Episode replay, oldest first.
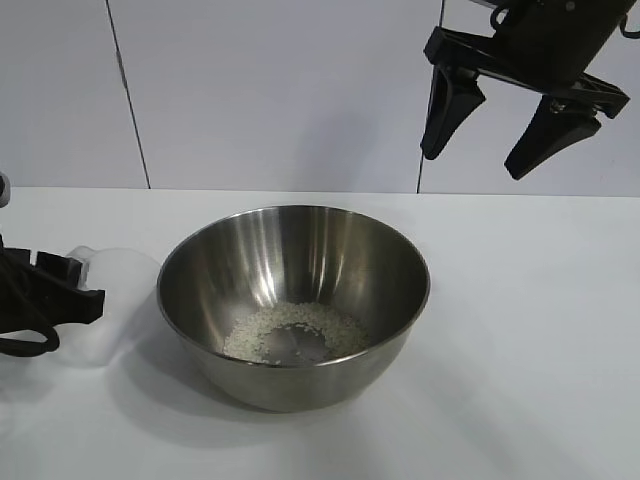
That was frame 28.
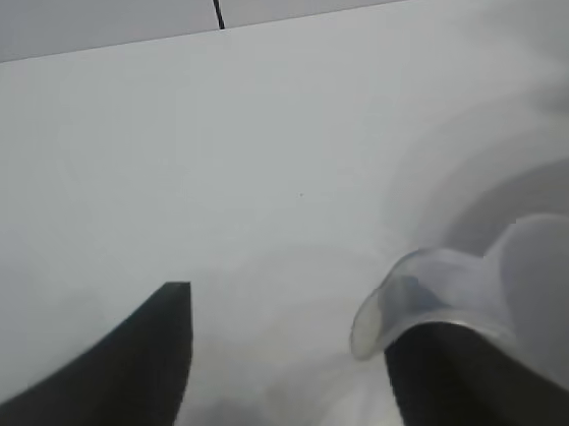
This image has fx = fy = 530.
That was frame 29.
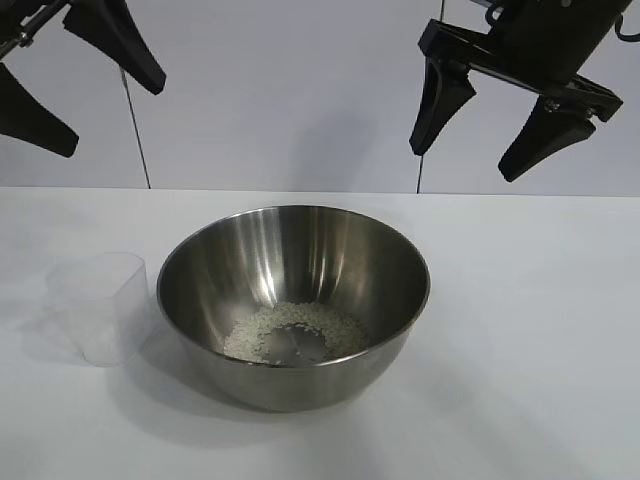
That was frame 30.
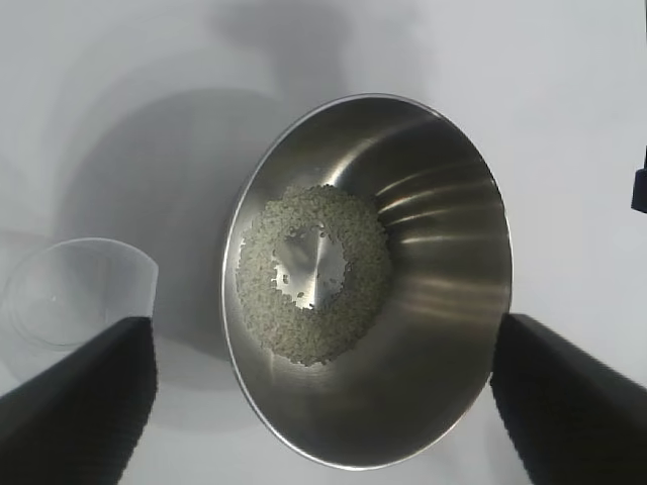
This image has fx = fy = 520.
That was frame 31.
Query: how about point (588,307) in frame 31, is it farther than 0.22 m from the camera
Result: Yes.
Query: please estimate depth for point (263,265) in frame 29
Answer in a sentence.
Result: Point (263,265) in frame 29 has a depth from the camera of 0.244 m.
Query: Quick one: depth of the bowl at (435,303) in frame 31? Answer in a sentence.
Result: The bowl at (435,303) in frame 31 sits 0.362 m from the camera.
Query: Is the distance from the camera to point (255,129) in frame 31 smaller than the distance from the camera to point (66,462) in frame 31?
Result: No.
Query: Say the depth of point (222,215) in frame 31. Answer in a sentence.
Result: The camera's distance to point (222,215) in frame 31 comes out to 0.349 m.
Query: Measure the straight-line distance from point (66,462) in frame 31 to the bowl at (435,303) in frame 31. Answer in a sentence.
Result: Between point (66,462) in frame 31 and the bowl at (435,303) in frame 31, the distance is 0.301 m.
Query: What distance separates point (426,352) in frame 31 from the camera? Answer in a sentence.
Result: Point (426,352) in frame 31 appears at a camera distance of 0.351 m.
